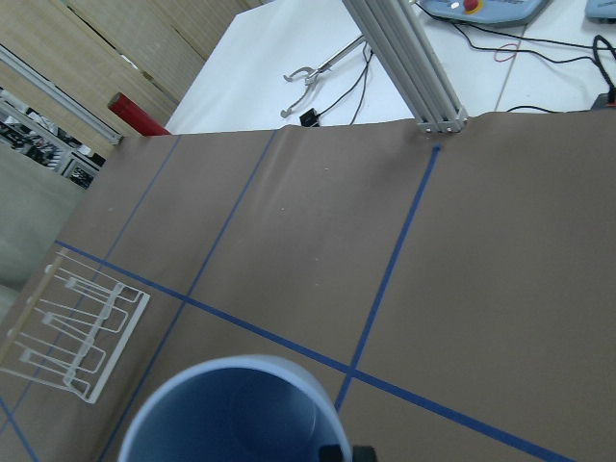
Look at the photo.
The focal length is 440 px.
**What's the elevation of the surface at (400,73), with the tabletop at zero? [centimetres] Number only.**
13

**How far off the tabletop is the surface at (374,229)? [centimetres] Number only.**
0

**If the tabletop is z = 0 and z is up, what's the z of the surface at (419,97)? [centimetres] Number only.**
8

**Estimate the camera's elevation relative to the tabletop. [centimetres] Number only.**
49

